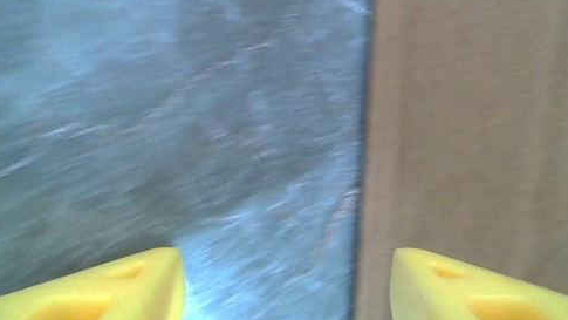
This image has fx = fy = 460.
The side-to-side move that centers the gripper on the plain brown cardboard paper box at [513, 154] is 8 centimetres to the right.
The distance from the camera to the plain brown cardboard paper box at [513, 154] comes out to 16 centimetres.
